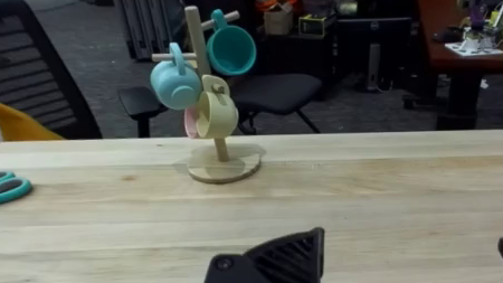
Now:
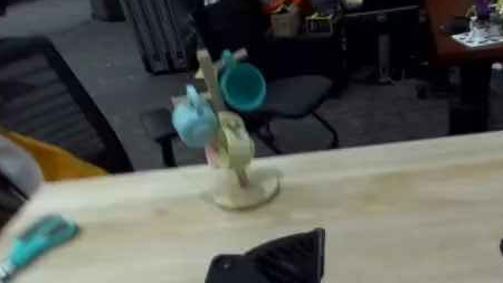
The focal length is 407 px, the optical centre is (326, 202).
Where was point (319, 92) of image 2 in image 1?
[307, 90]
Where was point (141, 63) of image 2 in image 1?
[126, 49]
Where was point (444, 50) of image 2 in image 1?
[436, 57]
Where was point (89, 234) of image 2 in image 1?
[44, 194]
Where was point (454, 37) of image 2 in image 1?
[447, 45]
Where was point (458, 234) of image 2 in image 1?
[449, 222]
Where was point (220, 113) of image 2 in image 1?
[204, 76]
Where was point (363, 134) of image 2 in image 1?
hidden
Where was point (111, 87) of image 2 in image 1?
[91, 69]
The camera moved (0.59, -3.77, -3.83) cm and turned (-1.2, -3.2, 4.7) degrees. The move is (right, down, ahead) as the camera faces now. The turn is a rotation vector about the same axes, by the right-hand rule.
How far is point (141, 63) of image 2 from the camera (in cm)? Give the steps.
Match in image 1: (126, 49)
Lens distortion: small
With the camera's turn undone = (126, 49) rotated by (1.2, 3.2, -4.7) degrees = (140, 59)
Disparity in y = 59 - 63 = -4 px, too small to triangulate
Estimated depth ≈ 408.3 cm
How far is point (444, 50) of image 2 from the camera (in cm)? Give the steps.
Match in image 1: (436, 57)
Lens distortion: small
With the camera's turn undone = (436, 57) rotated by (1.2, 3.2, -4.7) degrees = (449, 35)
Disparity in y = 35 - 50 = -15 px
Pixels from centre = 35 - 202 = -167 px
Depth = (focal length × move down - pixels from centre × move ahead) / disparity = (407 × (-3.77) - (-167) × (-3.83)) / (-15) = (-1534.39 - 639.61) / (-15) = -2174 / (-15) = 144.9 cm
